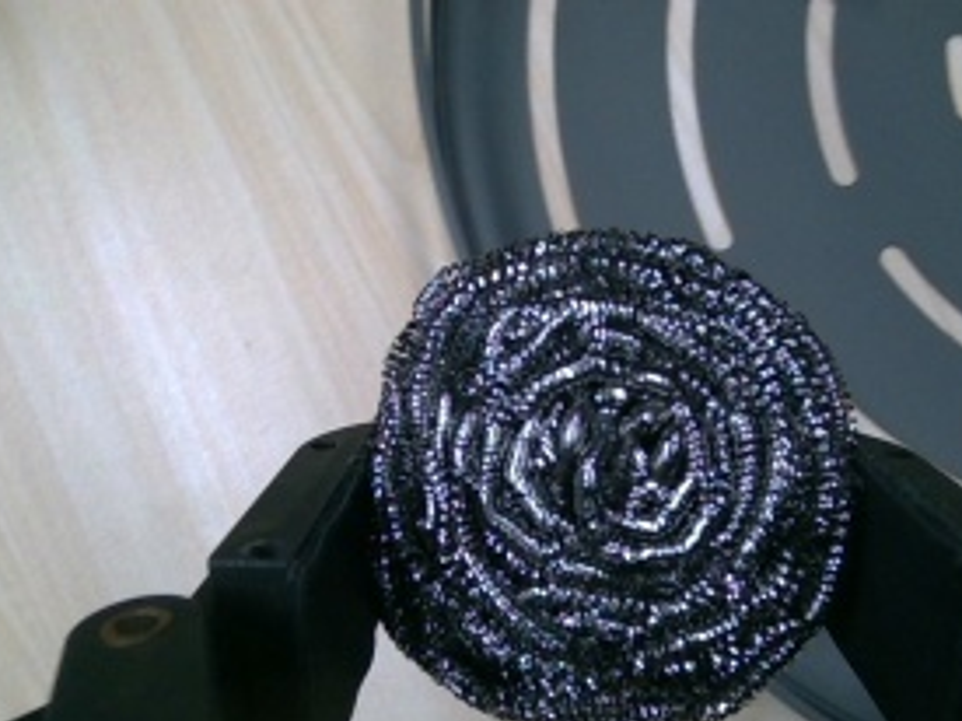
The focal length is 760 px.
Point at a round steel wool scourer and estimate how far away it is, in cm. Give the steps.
Position in the image: (613, 432)
Edges: (376, 484), (848, 484)
Apparent size = 848 − 376 = 472 px
True size ≈ 4.4 cm
Distance from the camera = focal length × true size / apparent size = 760 × 4.4 / 472 = 7.1 cm
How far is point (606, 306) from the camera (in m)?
0.07
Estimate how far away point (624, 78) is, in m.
0.22
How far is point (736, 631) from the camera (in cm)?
6.8
